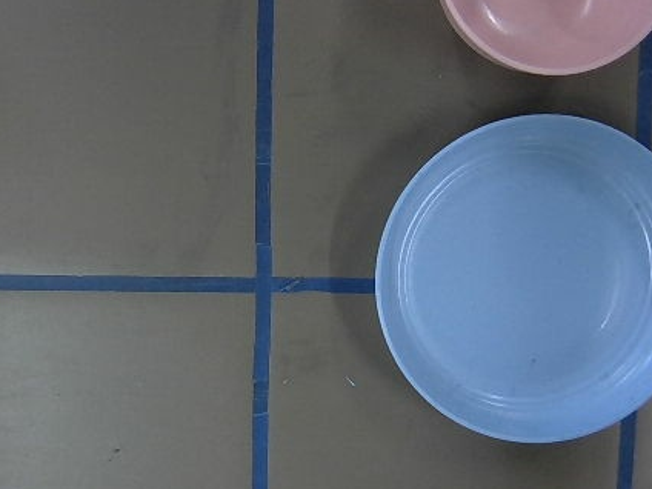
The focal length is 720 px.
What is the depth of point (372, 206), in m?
0.46
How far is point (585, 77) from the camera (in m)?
0.45
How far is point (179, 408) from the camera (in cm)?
46.6
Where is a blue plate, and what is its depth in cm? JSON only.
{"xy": [540, 276], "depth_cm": 45.6}
